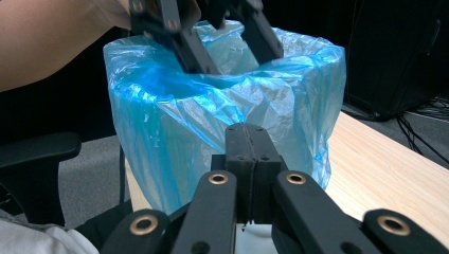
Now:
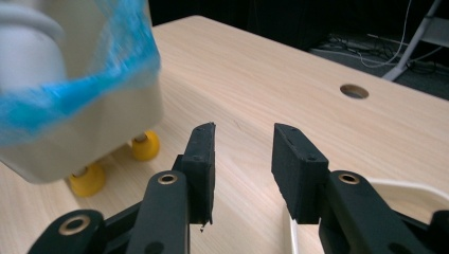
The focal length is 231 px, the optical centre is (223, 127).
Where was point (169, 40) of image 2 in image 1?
hidden
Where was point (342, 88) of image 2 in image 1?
out of view
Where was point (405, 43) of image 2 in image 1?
out of view
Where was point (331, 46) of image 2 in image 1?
[435, 111]
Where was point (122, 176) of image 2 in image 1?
out of view
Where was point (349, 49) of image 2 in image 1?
out of view
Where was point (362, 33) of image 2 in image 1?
out of view
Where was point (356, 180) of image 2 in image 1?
on the gripper
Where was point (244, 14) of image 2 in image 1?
hidden
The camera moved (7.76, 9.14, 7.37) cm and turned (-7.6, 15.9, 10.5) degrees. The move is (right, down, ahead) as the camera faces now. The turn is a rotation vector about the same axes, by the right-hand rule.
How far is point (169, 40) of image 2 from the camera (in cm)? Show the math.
In image 1: hidden, so can't triangulate
Estimated depth: about 58.5 cm
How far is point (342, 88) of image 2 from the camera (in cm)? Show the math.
In image 1: out of view, so can't triangulate
Estimated depth: about 43.0 cm
